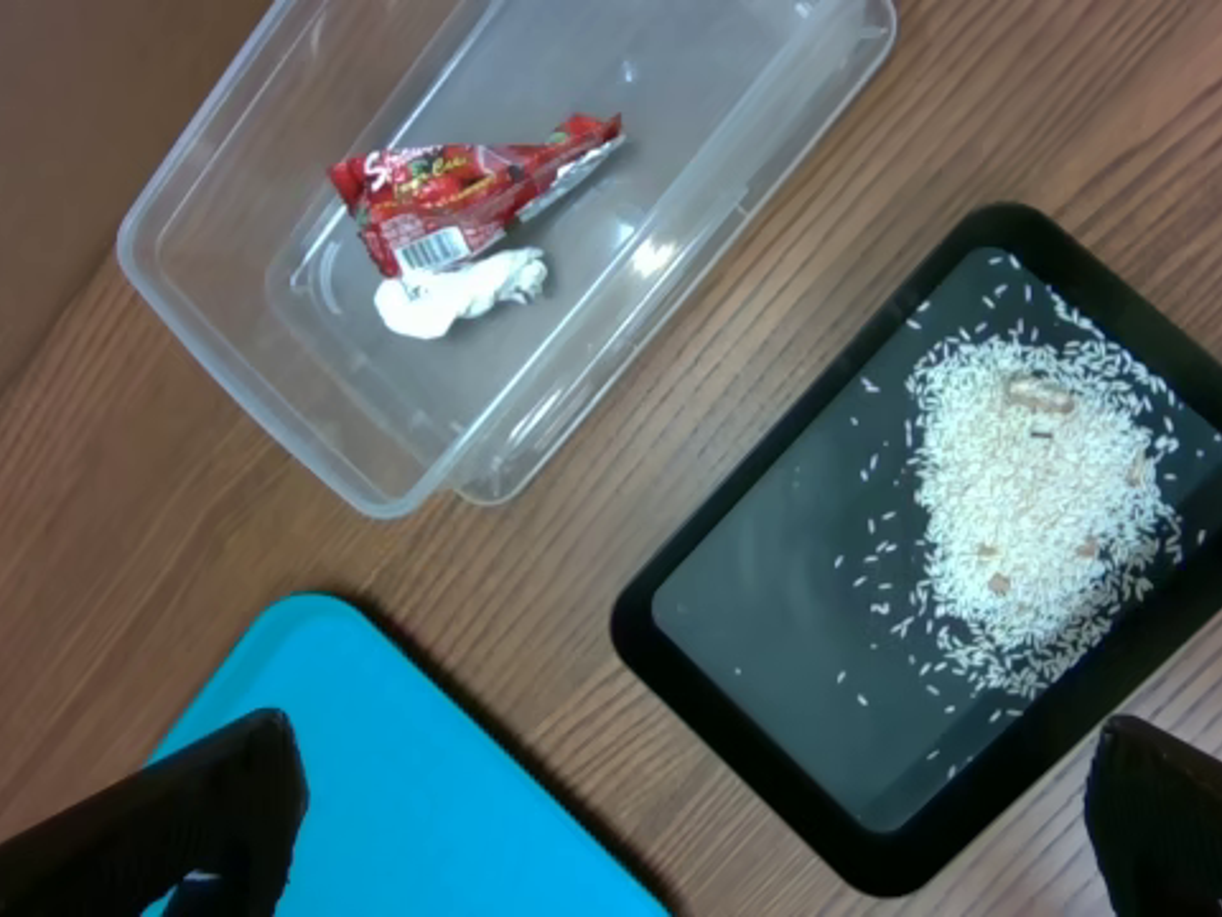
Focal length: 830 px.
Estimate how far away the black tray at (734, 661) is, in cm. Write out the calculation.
Physical size: about 29.3 cm
Edge pixels: (742, 773), (1178, 330)
Size in pixels = sqrt((1178 - 742)^2 + (773 - 330)^2) = 622 px
Depth = focal length * physical size / size in pixels = 830 * 29.3 / 622 = 39.1 cm
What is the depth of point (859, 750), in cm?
40.8
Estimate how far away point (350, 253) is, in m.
0.446
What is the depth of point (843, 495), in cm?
40.5
